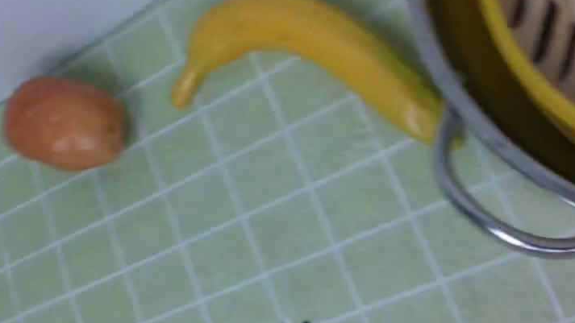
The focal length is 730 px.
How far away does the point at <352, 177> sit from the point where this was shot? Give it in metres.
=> 0.444 m
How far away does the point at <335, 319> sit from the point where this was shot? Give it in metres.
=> 0.432 m
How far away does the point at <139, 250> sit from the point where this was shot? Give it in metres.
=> 0.491 m
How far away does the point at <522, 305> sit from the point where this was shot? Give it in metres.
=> 0.397 m
